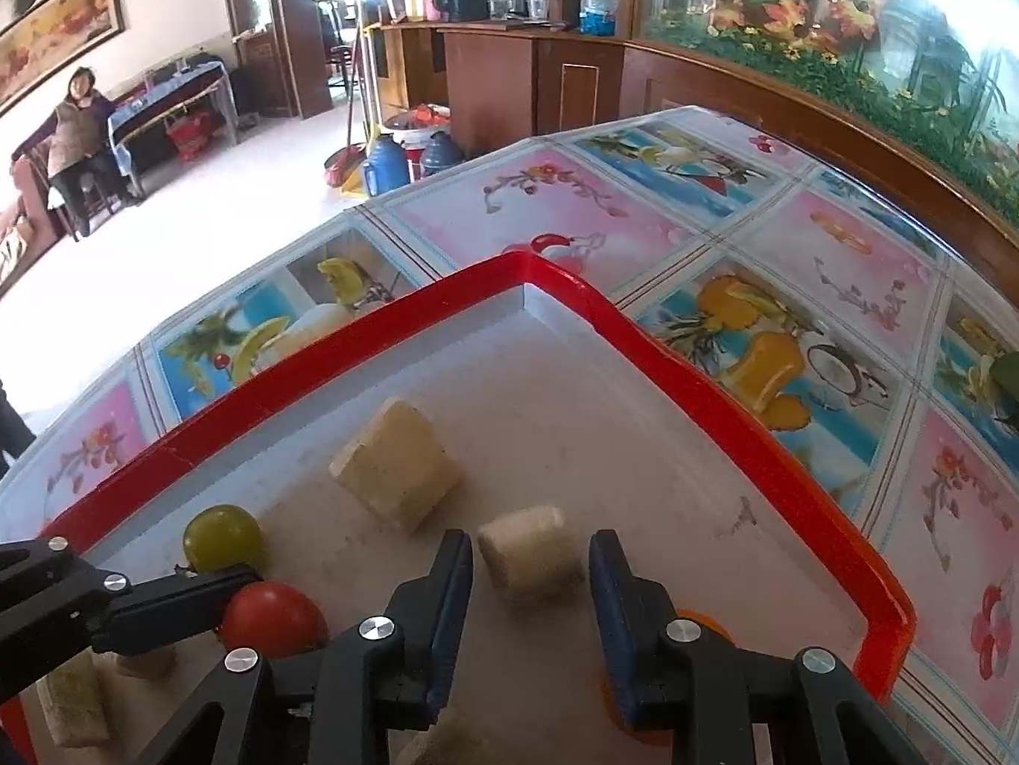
Quick one: is the pale fruit chunk at (x=396, y=466) under 2 centimeters wide?
No
What's the length of the vector from the red tomato at (x=276, y=621) to the pale fruit chunk at (x=396, y=466)?
5.4 centimeters
I'd like to know which is nearer the camera: the red tomato at (x=276, y=621) or the pale fruit chunk at (x=396, y=466).
The red tomato
